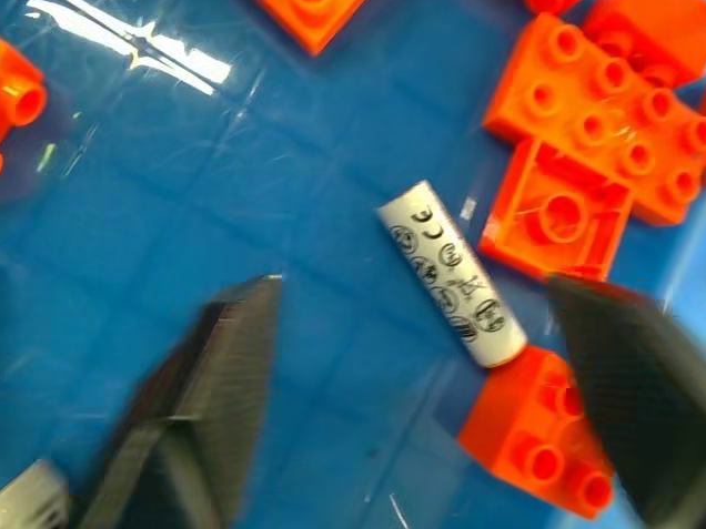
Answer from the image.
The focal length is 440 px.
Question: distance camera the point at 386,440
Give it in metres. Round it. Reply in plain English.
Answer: The distance from the camera to the point at 386,440 is 0.12 metres.

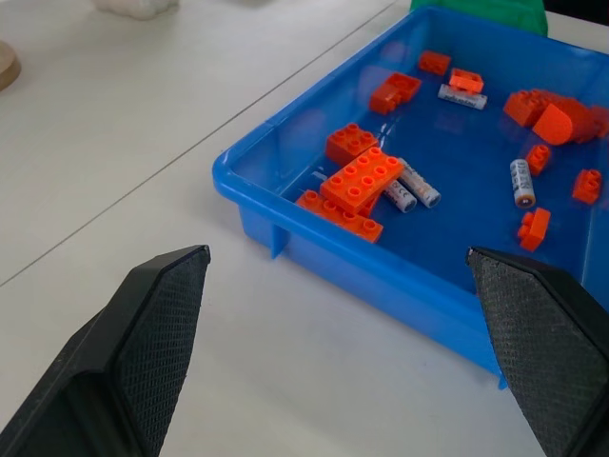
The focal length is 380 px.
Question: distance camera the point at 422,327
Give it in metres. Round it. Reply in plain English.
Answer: The distance from the camera to the point at 422,327 is 0.21 metres.

